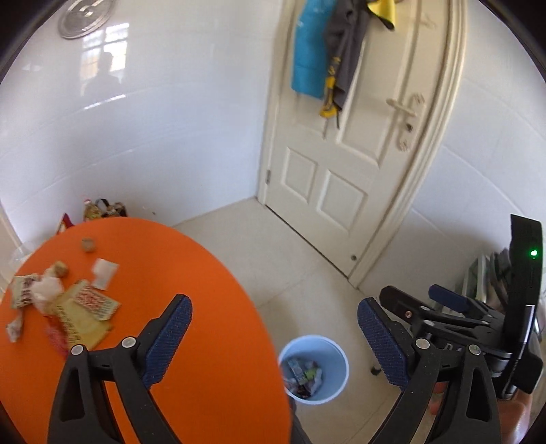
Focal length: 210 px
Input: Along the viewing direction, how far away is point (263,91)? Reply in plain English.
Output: Maybe 112.6 centimetres.
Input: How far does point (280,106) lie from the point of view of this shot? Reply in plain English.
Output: 115.5 centimetres, roughly.
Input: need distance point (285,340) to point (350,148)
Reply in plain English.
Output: Close to 95.6 centimetres.
